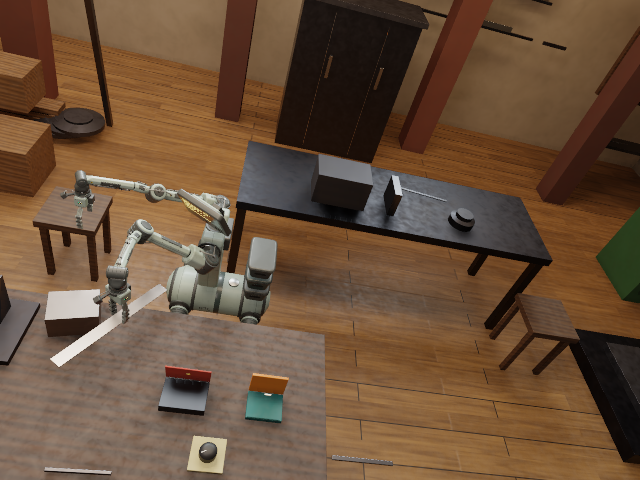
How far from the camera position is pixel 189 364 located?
2.087 metres

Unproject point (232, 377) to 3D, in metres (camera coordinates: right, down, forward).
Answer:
(-0.381, 0.599, 2.092)

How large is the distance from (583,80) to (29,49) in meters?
6.260

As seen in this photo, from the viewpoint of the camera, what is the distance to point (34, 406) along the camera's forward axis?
5.924 feet

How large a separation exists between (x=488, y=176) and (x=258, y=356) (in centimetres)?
447.5

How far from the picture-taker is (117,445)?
1.777 metres

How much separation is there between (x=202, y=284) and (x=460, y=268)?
262.8 cm

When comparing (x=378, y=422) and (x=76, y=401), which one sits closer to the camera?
(x=76, y=401)

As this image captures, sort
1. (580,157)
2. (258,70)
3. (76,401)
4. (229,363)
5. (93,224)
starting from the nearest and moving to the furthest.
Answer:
(76,401) → (229,363) → (93,224) → (580,157) → (258,70)

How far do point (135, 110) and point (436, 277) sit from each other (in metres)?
3.456

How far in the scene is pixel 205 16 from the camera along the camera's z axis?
18.435 feet

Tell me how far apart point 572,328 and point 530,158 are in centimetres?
366.1

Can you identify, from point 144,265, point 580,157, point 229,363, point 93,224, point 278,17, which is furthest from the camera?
point 278,17

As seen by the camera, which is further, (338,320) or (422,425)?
(338,320)

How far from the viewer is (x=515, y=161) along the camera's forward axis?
20.613 ft

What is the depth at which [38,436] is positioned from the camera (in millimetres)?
1734

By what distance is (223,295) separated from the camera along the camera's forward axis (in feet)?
8.605

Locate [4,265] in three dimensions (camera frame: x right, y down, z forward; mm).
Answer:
(-2117, 171, 3225)

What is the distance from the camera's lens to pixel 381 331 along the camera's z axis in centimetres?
361.2

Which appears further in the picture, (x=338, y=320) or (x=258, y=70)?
(x=258, y=70)

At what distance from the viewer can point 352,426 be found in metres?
2.993

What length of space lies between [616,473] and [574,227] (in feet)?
9.605

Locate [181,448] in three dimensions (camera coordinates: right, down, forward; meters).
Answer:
(-0.526, 0.792, 1.825)
